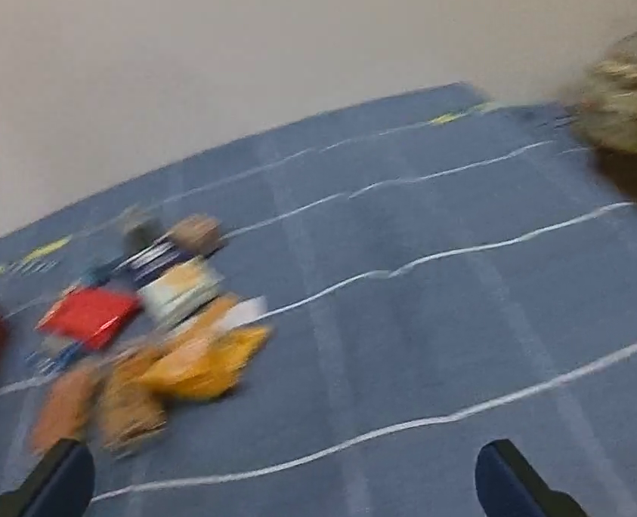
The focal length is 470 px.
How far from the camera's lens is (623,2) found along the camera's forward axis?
0.579 metres

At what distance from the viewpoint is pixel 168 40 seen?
540mm

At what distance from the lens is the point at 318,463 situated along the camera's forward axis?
0.231m

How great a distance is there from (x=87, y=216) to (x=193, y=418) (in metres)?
0.415

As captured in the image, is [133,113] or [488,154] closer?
[488,154]

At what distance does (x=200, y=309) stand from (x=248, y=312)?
4.4 centimetres

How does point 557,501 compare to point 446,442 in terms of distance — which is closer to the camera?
point 557,501

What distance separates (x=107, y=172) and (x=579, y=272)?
602 mm

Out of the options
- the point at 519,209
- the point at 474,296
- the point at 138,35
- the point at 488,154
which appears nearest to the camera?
the point at 474,296

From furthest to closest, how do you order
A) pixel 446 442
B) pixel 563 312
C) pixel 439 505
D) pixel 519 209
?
pixel 519 209
pixel 563 312
pixel 446 442
pixel 439 505

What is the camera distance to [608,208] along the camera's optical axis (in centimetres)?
34.0

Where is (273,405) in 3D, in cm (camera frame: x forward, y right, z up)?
(26.9, -2.7, -8.8)

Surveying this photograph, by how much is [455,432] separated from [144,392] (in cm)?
19.1

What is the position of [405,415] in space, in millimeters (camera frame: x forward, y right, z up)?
(243, 49, -85)

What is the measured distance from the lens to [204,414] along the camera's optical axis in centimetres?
27.4

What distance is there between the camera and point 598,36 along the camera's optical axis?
613 mm

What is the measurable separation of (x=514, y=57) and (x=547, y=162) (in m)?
0.311

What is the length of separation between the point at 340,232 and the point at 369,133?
0.201m

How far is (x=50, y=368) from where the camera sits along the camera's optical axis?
34.4 centimetres

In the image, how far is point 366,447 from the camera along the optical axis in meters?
0.232

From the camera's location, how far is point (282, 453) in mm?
241

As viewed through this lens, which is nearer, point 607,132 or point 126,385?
point 126,385

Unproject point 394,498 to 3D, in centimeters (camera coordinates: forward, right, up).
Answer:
(20.5, 3.9, -11.7)
